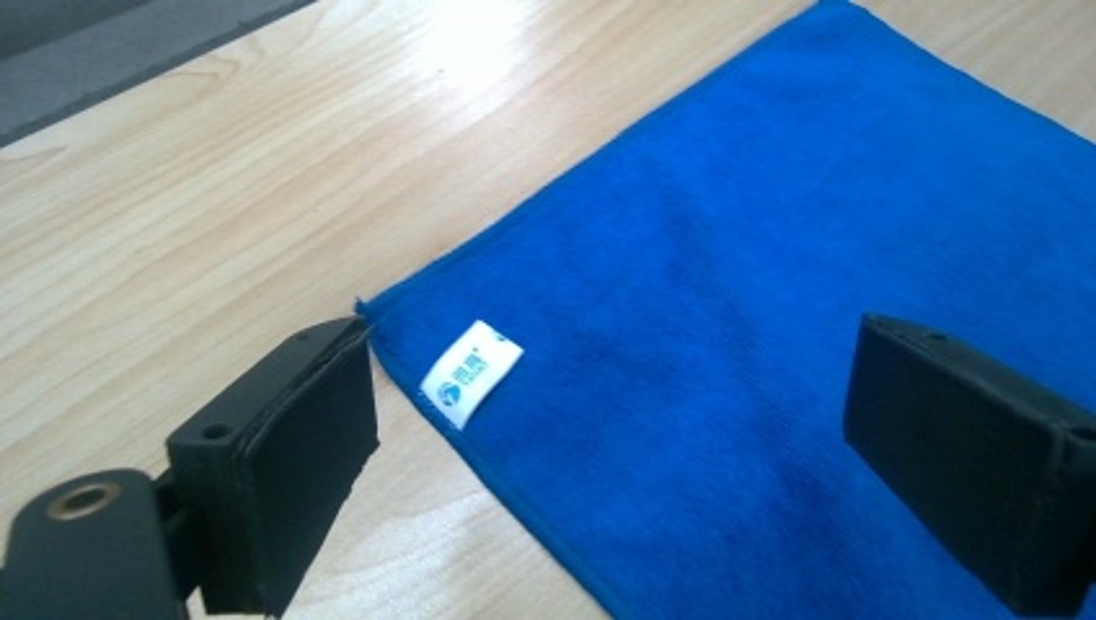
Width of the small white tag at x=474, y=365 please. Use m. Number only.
0.021

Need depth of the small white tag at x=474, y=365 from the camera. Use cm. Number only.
19.4

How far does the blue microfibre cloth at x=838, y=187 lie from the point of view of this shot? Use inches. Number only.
9.4

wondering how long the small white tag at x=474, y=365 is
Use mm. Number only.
33

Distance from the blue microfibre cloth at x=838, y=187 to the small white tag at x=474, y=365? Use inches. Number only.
6.7

